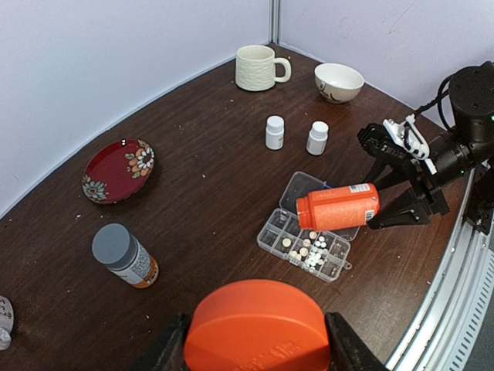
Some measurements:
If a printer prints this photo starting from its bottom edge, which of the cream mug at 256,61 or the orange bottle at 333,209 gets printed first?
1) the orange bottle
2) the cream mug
1)

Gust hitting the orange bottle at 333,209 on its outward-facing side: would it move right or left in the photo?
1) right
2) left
2)

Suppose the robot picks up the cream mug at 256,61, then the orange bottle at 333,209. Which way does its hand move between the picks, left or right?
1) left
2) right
2)

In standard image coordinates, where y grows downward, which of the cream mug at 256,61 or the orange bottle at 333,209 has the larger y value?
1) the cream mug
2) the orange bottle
2)

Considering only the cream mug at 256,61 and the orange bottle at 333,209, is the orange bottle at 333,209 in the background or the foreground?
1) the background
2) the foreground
2)

